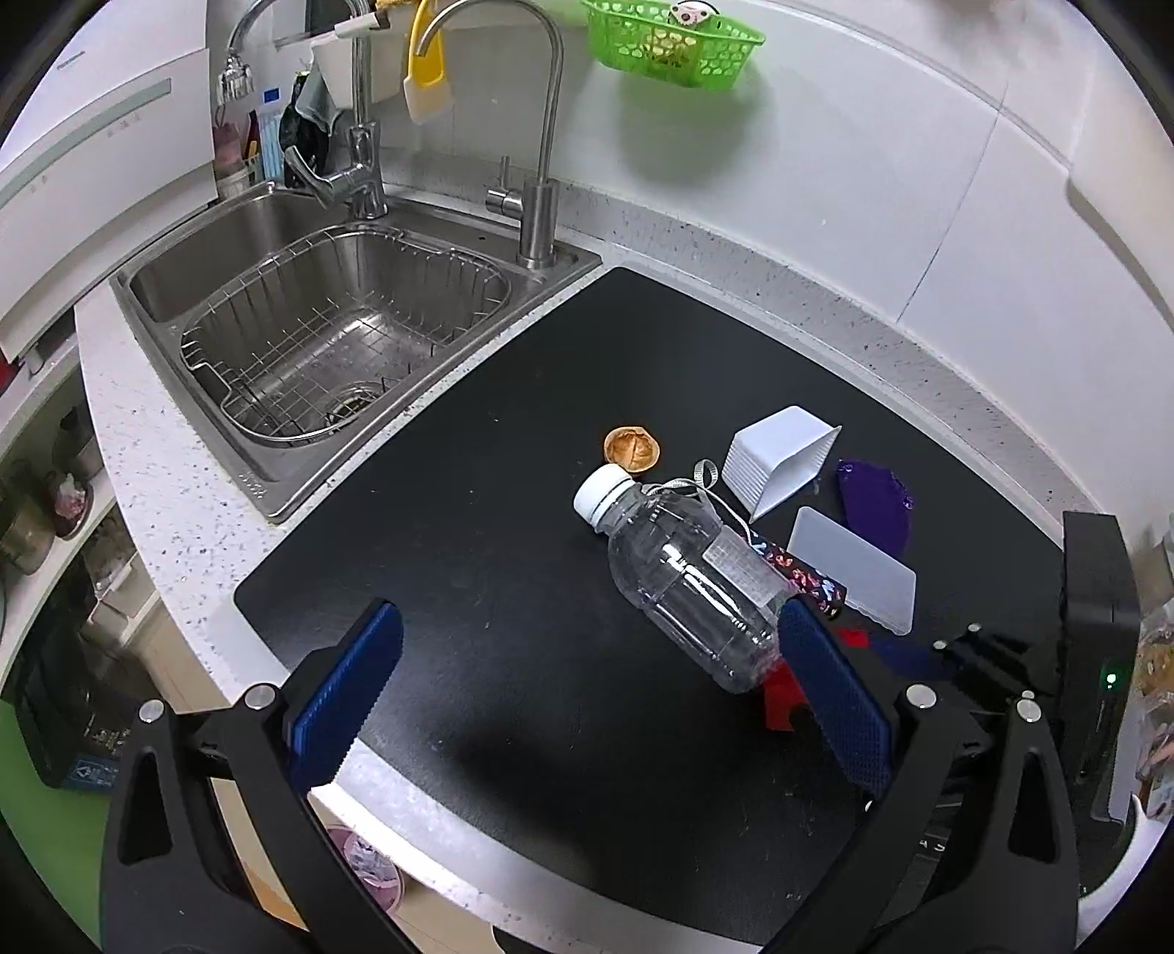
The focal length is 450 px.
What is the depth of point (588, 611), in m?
0.223
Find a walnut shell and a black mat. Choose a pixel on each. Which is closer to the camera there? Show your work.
Walnut shell: pixel (634, 449), depth ≈ 27.3 cm
Black mat: pixel (498, 587), depth ≈ 22.4 cm
Comparison: 22.4 < 27.3
Answer: black mat
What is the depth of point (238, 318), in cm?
39.4
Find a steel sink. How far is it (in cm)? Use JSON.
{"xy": [564, 263], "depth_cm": 42.9}
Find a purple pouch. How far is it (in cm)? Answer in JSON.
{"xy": [877, 501], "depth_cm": 28.5}
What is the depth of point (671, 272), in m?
0.449
